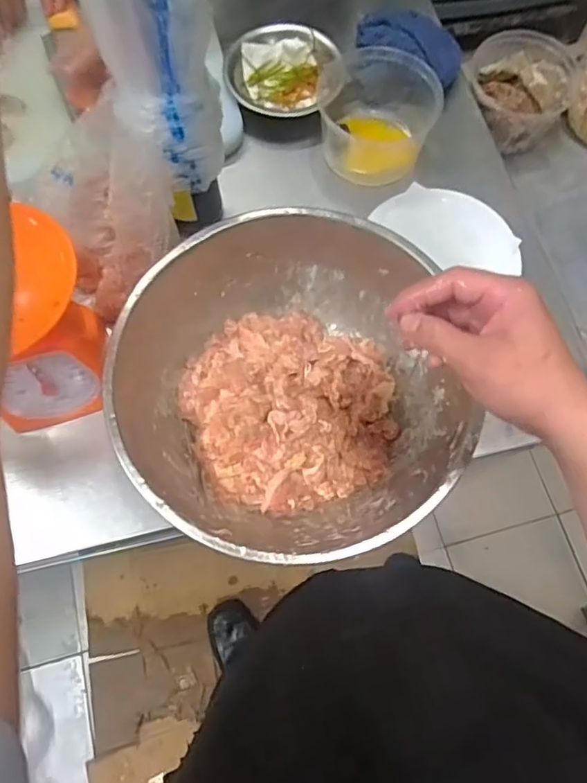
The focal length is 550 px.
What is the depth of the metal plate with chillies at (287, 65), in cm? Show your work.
Endpoints: (224, 55), (339, 55)
Physical span ≈ 15.0 cm
Apparent span = 339 - 224 = 115 px
Depth = focal length · physical span / apparent span = 550 · 15.0 / 115 = 71.7 cm
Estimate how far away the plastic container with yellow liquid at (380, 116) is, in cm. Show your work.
Endpoints: (380, 46), (380, 185)
Physical span ≈ 17.3 cm
Apparent span = 185 - 46 = 139 px
Depth = focal length · physical span / apparent span = 550 · 17.3 / 139 = 68.5 cm
